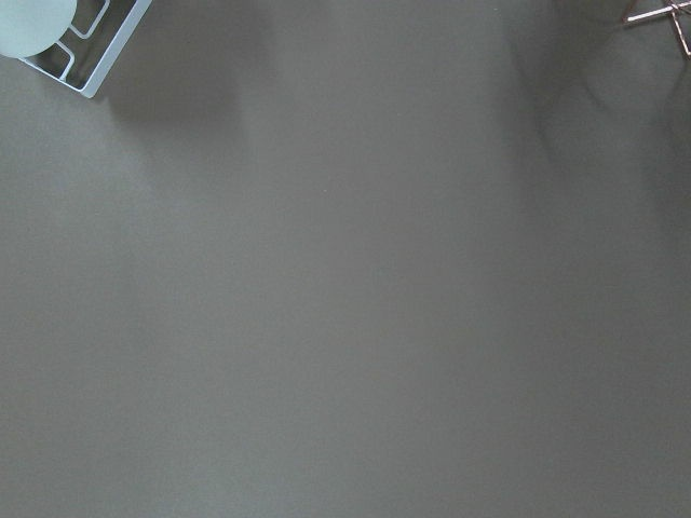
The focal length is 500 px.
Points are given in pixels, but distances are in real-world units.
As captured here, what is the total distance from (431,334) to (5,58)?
0.447 metres

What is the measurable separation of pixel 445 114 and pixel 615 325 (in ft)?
0.676

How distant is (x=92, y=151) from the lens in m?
0.431

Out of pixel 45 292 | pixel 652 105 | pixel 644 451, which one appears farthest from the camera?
pixel 45 292

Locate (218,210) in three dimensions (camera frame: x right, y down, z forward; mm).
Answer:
(-105, -42, 413)

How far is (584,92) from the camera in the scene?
392mm

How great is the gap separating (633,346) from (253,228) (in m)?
0.303

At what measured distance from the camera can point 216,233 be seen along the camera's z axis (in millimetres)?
411

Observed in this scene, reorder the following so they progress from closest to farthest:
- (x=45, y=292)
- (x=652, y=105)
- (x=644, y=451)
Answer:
(x=644, y=451)
(x=652, y=105)
(x=45, y=292)

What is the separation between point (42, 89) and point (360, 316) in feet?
1.132

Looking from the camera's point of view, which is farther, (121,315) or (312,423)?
(121,315)

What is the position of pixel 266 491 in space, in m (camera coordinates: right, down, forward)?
(-0.061, 0.177, 0.386)

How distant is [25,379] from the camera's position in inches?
16.39

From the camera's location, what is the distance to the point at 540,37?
400 millimetres

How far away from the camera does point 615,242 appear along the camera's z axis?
377 mm

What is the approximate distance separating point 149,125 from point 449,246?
27.2cm

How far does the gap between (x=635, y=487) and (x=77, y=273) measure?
46.3cm

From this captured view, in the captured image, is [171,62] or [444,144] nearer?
[444,144]

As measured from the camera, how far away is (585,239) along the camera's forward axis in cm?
38.0

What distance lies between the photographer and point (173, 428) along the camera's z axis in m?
0.399

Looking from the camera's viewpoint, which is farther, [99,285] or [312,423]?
[99,285]

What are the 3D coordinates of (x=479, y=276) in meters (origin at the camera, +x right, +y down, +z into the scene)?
(0.103, 0.011, 0.385)

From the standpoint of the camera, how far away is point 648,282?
37.1cm
